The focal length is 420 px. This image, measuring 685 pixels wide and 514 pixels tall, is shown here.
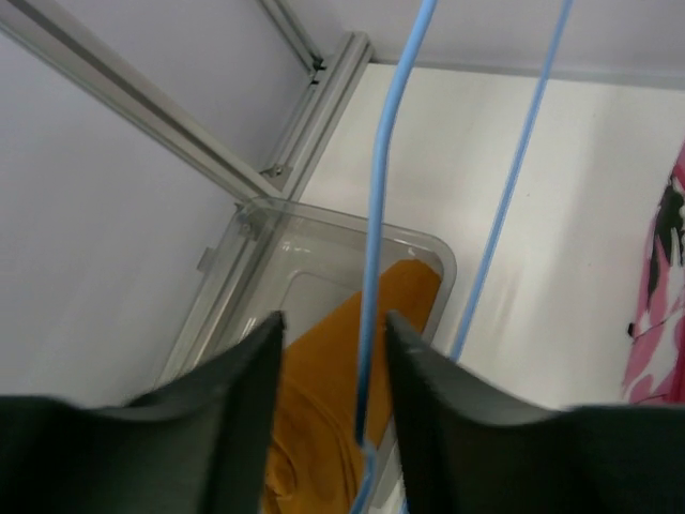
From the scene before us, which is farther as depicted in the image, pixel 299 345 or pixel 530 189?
pixel 530 189

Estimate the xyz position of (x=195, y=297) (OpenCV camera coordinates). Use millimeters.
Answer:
(-198, 49, 564)

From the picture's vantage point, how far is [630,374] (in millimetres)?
343

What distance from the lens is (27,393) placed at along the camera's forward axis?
0.528m

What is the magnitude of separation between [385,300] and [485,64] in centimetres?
40.1

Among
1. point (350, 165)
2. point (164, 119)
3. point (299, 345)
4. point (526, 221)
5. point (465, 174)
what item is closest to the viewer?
point (299, 345)

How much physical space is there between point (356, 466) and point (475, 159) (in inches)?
15.83

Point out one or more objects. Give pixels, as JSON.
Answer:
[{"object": "hanger", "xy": [370, 236]}]

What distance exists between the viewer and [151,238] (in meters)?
0.590

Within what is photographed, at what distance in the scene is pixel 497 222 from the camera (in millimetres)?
495

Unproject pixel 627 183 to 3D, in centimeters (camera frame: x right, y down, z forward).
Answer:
(31.3, -8.5, 45.5)

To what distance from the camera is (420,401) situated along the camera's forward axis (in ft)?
0.276

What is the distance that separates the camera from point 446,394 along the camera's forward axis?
7.9 centimetres

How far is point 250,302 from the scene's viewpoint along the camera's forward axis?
60.8 centimetres

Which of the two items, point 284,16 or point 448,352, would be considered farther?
point 284,16

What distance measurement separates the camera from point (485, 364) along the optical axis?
0.454m

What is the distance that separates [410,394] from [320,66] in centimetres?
76.8

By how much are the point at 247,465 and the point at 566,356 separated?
0.424 metres
